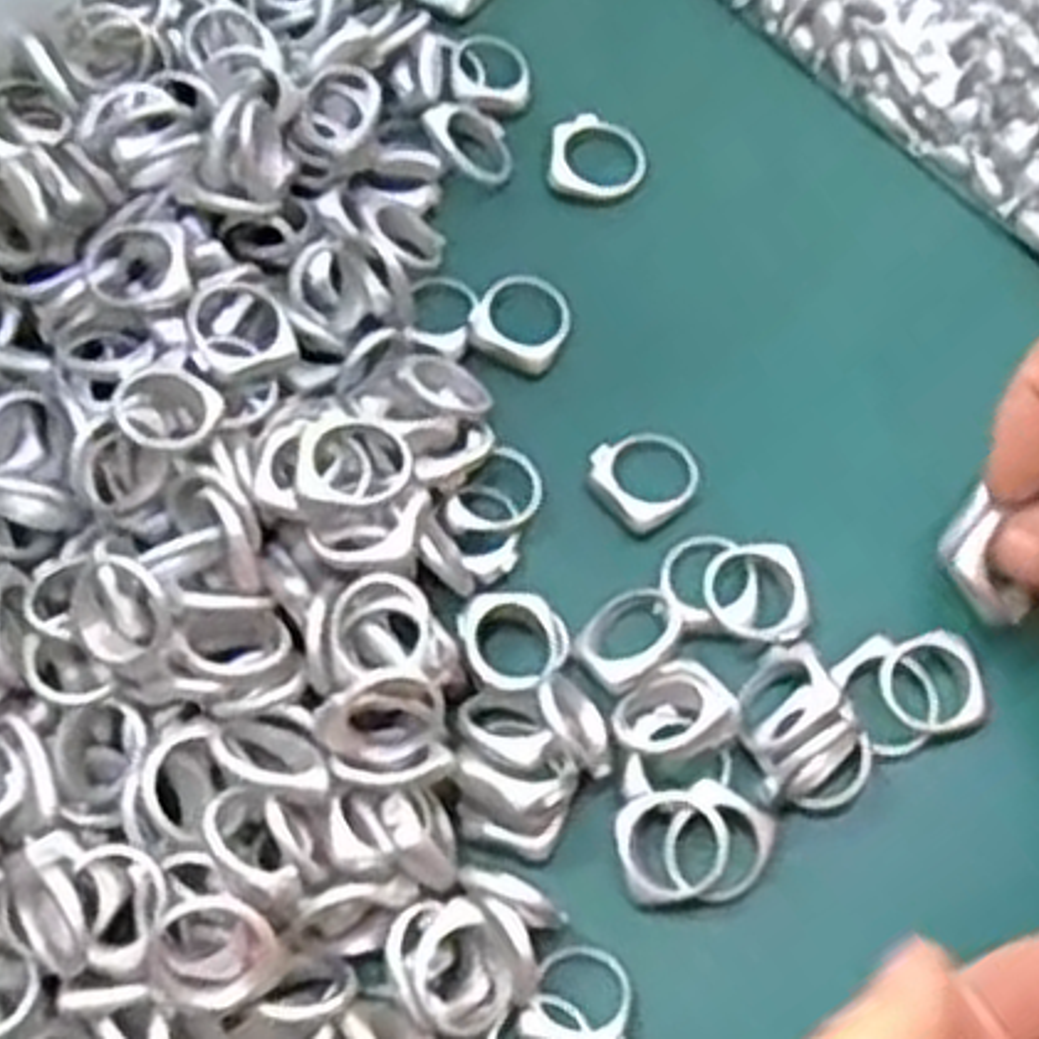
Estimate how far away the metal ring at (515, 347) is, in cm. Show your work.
Edge pixels: (477, 298), (566, 342)
Real size: about 2.3 cm
Size in the image = sqrt((566 - 477)^2 + (342 - 298)^2) = 99 px
Focal length: about 1630 px
Depth = focal length * real size / size in the image = 1630 * 2.3 / 99 = 37.9 cm
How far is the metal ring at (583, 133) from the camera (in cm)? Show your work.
Edge pixels: (547, 159), (649, 159)
Real size: about 2.5 cm
Size in the image = 649 - 547 = 102 px
Depth = focal length * real size / size in the image = 1630 * 2.5 / 102 = 40.0 cm
